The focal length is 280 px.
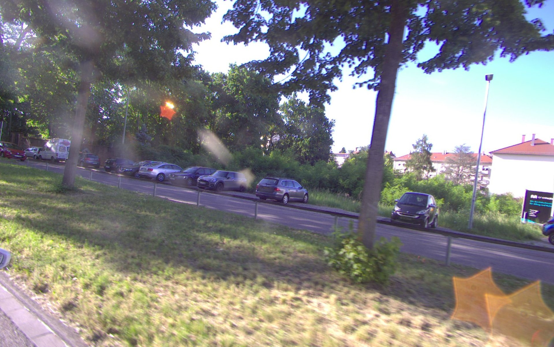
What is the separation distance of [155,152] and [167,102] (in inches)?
663

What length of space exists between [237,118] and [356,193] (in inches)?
1365

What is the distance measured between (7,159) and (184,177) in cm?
1499

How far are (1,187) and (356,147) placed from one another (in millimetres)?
11457

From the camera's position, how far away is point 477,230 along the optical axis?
1359cm

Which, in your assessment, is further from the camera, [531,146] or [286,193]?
[531,146]

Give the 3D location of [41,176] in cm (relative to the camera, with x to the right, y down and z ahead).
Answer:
(-1040, -18, 1253)

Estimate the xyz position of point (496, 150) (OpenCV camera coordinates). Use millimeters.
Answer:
(47247, -6427, 61650)

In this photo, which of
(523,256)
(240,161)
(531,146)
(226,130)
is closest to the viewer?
(523,256)

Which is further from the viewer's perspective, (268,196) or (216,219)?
(268,196)

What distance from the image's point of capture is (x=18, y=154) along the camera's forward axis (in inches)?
1007

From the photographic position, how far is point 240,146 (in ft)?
167

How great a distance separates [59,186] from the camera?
933 cm

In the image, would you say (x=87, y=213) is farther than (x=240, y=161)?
No

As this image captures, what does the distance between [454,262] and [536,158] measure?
70.4m

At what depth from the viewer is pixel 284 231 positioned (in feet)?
25.1

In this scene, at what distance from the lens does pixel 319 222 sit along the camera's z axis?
11.1 metres

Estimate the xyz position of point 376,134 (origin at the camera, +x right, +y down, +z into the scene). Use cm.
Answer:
(148, -68, 430)

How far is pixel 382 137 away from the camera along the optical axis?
427 cm

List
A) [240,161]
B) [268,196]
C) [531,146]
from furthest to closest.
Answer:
1. [531,146]
2. [240,161]
3. [268,196]

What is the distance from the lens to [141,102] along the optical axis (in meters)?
42.5

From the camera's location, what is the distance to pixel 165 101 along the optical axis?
48.2m

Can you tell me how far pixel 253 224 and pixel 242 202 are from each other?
7.63 metres
